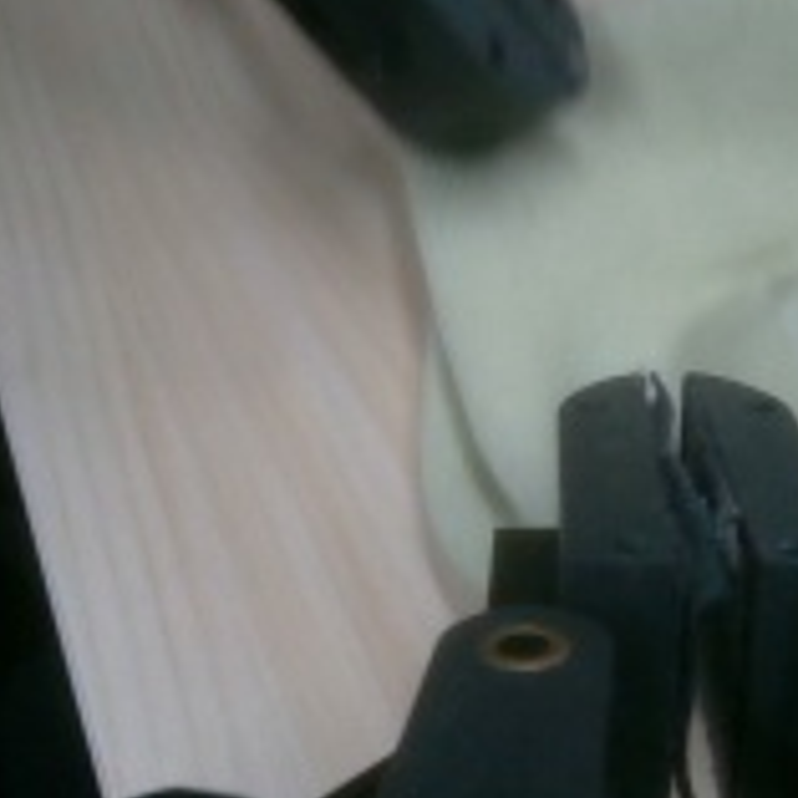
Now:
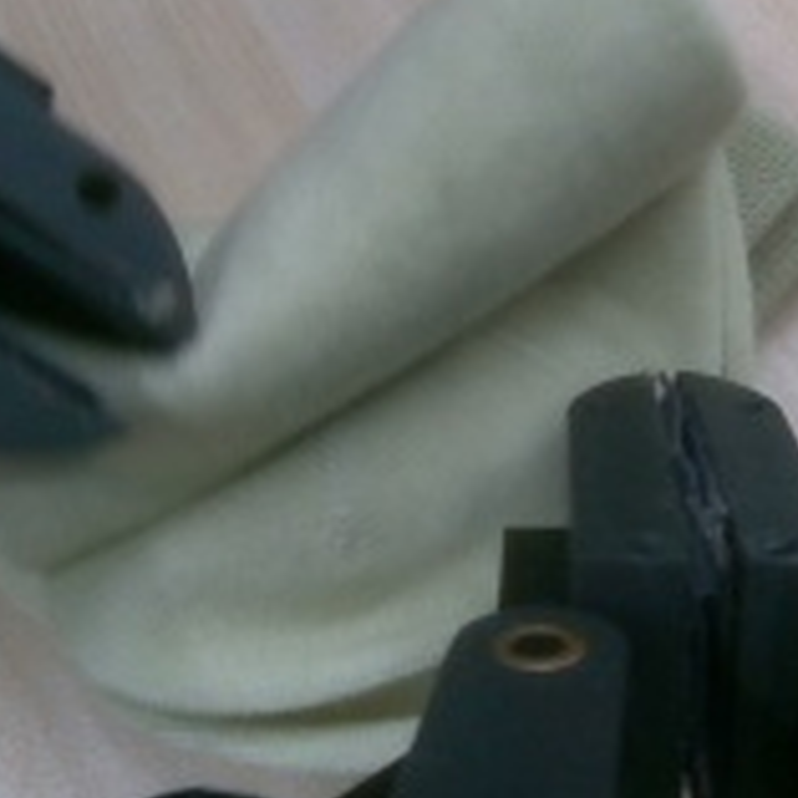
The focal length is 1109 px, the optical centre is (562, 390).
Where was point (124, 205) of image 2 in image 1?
moved
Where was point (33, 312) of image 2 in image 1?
moved
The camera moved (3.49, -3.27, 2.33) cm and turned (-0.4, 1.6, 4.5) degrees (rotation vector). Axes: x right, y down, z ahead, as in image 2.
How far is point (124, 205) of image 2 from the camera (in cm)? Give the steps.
Same point in image 1: it moved, so can't triangulate
Depth by eye: about 8.2 cm
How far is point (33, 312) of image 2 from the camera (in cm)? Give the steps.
Same point in image 1: it moved, so can't triangulate
Depth by eye: about 8.1 cm
